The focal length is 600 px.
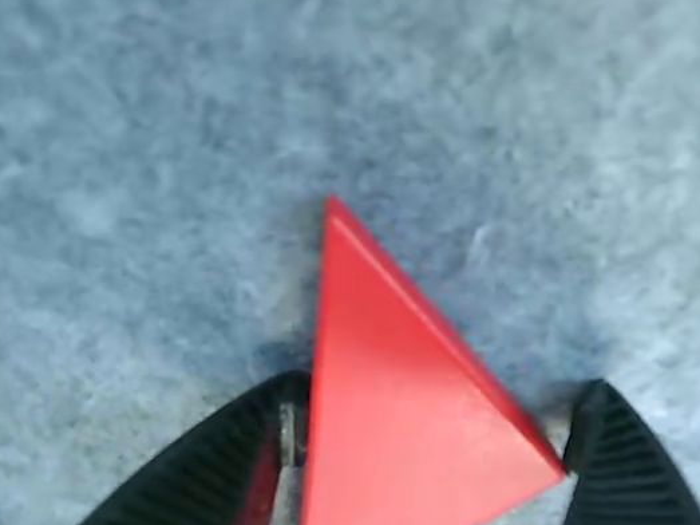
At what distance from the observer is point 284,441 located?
0.109 m

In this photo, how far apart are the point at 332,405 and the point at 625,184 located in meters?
0.061

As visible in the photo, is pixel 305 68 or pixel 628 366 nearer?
pixel 305 68

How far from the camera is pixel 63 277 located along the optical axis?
0.108 metres

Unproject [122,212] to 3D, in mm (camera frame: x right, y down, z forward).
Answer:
(-38, -8, 102)

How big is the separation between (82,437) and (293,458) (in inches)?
1.83

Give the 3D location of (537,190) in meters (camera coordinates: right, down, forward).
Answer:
(0.031, -0.012, 0.099)

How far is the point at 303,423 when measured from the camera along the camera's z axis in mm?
109

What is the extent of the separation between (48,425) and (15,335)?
21mm

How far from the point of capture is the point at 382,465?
0.112 m

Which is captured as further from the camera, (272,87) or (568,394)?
(568,394)

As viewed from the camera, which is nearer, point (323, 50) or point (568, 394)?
point (323, 50)

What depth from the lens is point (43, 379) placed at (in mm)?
118

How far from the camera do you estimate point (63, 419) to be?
0.399 ft

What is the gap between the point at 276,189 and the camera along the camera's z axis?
3.94 inches

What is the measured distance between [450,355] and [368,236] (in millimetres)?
24

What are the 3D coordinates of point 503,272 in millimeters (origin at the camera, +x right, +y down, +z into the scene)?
(27, 2, 106)

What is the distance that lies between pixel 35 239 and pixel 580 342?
99 mm

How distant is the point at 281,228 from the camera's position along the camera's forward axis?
10.3 cm

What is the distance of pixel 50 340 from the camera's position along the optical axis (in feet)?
0.373

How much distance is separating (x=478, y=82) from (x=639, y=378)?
6.4cm
